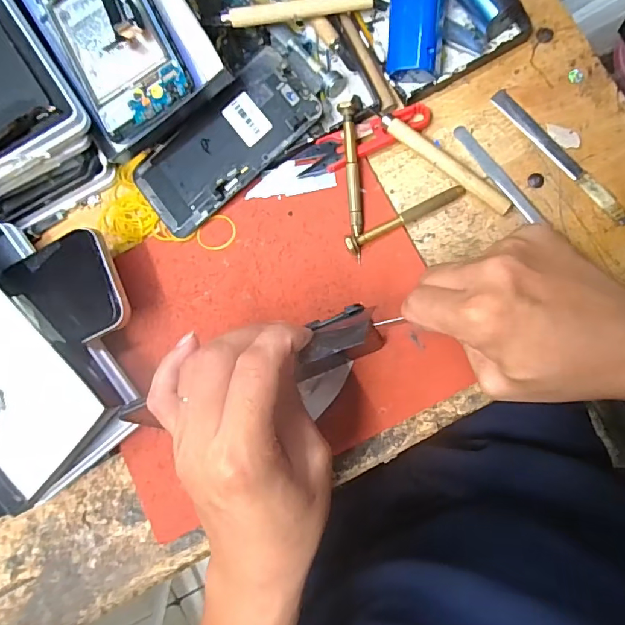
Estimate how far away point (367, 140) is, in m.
0.326
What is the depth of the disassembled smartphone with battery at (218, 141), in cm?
33.5
